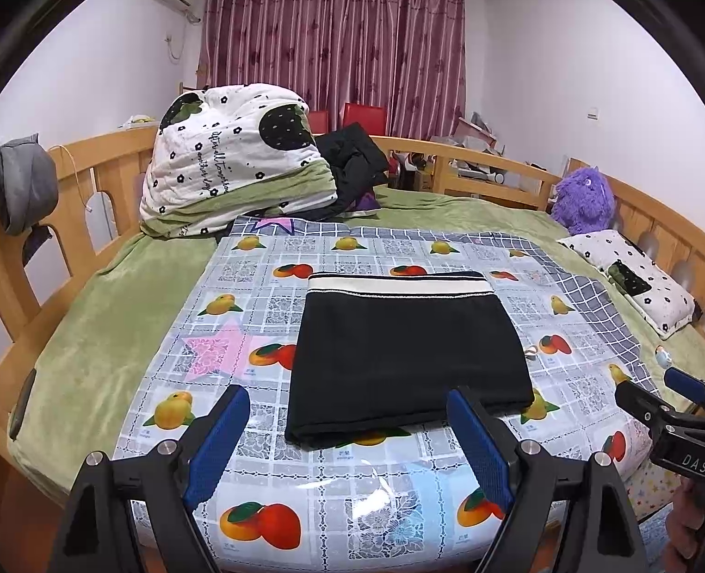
Can you tell if the black pants seen at <409, 357> is more than 50 cm away from the camera? True or false? -> false
How far away from the viewer does the spot at pixel <319, 383> sit in cm? No need to be exact. Number only. -> 32
How far apart, point to point, are the rolled white-and-green quilt seen at <233, 162> and the black pants seen at <409, 357> in cm? No need to be exact. Number only. -> 70
Measured from the camera, is the rolled white-and-green quilt seen at <233, 162> farther than the fruit-print plastic cloth seen at <316, 514>? True or false? -> true
The spot at pixel <204, 191> — depth in cm? No need to be exact. Number only. -> 73
Estimate the distance that separates the spot at pixel <450, 189> and the fruit-print plastic cloth seen at <316, 514>. Answer in cm. No need to be exact. Number only. -> 133
Estimate how far from the lens the spot at pixel <354, 213> is. Answer in cm. No need to be exact. Number only. -> 90
